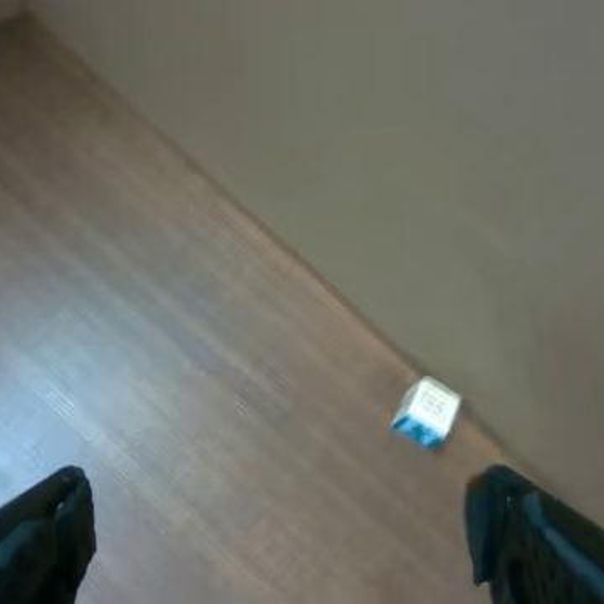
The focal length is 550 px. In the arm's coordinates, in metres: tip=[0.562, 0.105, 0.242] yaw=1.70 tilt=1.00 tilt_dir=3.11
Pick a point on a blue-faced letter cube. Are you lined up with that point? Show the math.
Blue-faced letter cube: at (426, 411)
Going straight down, the gripper lands at: (183, 581)
Gap right in the image ≈ 0.149 m
Gap up in the image ≈ 0.104 m
Image right, in the arm's axes = (cos(yaw), sin(yaw)) = (cos(1.70), sin(1.70)) = (-0.129, 0.992)
Image up, in the arm's axes = (-sin(yaw), cos(yaw)) = (-0.992, -0.129)
Move = gap right × image right + gap up × image up = 0.149 × (-0.129, 0.992) + 0.104 × (-0.992, -0.129) = (-0.122, 0.134) m
New position = tip + move = (0.562, 0.105) + (-0.122, 0.134) = (0.440, 0.239) m
Length of the move = √((-0.122)² + 0.134²) = 0.181 m
Lined up (within 0.02 m)? 0.181 ≥ 0.02, so no
